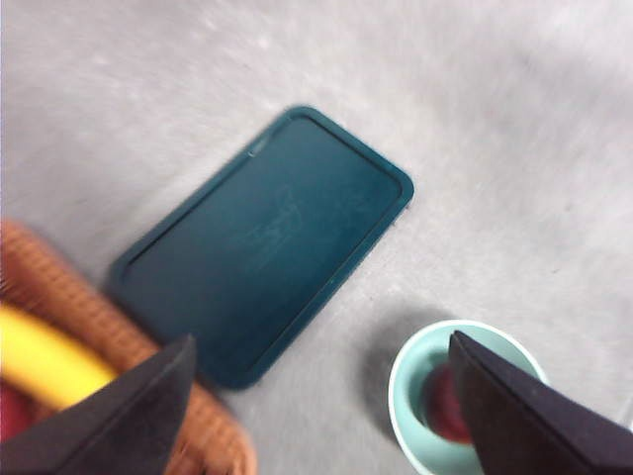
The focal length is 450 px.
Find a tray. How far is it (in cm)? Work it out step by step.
Location: (268, 238)
Opposite edges: (168, 342), (352, 134)
Apparent span = √((352 − 168)² + (342 − 134)²) = 278 px
Physical span ≈ 26.7 cm
Depth = focal length × physical span ÷ apparent span = 450 × 26.7 ÷ 278 = 43.2 cm
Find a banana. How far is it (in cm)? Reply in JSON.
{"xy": [45, 361], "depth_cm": 31.5}
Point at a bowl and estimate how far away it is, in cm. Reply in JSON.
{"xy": [415, 371], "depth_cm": 37.5}
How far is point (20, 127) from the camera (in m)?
0.452
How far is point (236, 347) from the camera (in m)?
0.373
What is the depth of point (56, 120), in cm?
45.9
